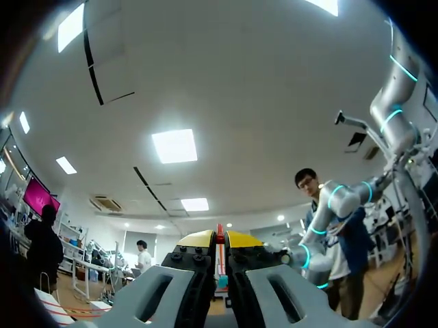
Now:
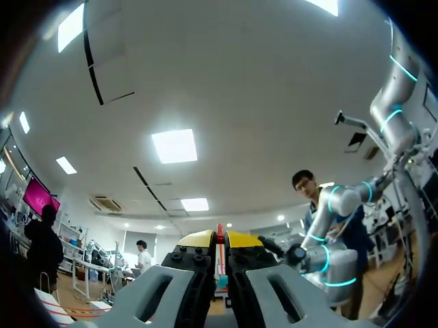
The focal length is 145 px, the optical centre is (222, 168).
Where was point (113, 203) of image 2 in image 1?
[113, 203]
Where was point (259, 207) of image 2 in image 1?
[259, 207]
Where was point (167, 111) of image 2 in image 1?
[167, 111]
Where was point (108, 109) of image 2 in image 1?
[108, 109]
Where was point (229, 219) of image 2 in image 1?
[229, 219]
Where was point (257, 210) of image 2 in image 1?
[257, 210]
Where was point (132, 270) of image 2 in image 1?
[132, 270]
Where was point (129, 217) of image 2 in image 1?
[129, 217]
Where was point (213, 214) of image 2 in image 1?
[213, 214]
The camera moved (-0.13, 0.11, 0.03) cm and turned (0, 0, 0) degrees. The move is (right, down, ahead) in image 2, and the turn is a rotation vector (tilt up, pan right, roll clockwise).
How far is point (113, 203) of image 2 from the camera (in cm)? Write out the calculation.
In image 1: (113, 203)
Lens distortion: too large to triangulate
Estimated depth ~ 313.6 cm
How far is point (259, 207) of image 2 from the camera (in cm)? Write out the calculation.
In image 1: (259, 207)
Lens distortion: small
Corrected for the turn = (259, 207) rotated by (0, 0, 0) degrees = (259, 207)
Shift in x = 259 - 259 = 0 px, too small to triangulate
Estimated depth ~ 377.9 cm
